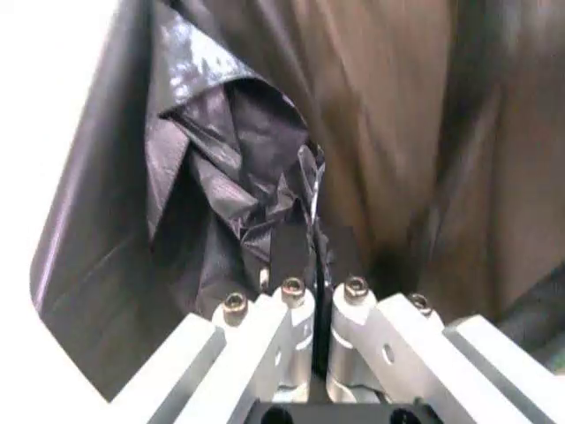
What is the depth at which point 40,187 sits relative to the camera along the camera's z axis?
141mm

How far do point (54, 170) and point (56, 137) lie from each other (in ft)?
0.042

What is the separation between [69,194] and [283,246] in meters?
0.096

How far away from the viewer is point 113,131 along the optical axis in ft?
0.438

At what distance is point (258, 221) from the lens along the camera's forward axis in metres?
0.137

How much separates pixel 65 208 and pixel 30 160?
0.032 m

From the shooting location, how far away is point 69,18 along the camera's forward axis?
5.39 inches

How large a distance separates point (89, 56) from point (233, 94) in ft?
0.260

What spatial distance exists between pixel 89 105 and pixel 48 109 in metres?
0.023

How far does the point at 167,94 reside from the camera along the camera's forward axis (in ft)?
0.422

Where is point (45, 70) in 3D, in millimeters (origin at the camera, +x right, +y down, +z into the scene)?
(-110, -51, 133)

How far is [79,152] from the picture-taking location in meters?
0.129

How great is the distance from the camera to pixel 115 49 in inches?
5.23

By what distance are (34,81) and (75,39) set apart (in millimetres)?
25

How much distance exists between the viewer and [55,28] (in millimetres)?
133

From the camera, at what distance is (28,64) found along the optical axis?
0.127 meters

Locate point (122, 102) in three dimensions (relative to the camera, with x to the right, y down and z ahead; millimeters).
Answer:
(-74, -39, 133)

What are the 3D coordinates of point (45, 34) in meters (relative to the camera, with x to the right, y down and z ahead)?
(-0.108, -0.062, 0.131)
